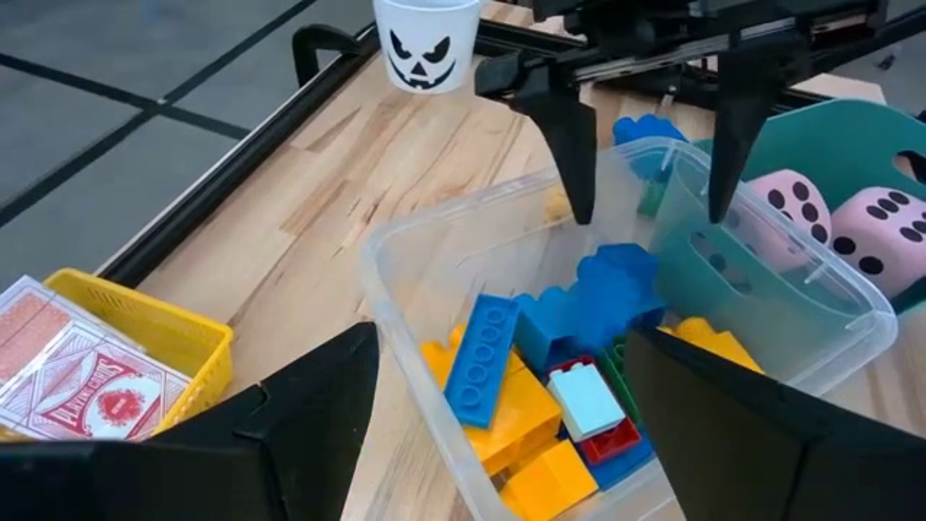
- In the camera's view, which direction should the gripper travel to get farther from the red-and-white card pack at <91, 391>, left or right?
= right
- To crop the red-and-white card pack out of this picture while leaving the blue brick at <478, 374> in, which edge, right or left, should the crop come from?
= left
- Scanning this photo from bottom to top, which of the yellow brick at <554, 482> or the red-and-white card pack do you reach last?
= the red-and-white card pack
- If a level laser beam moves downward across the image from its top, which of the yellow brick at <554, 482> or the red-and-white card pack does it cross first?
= the red-and-white card pack
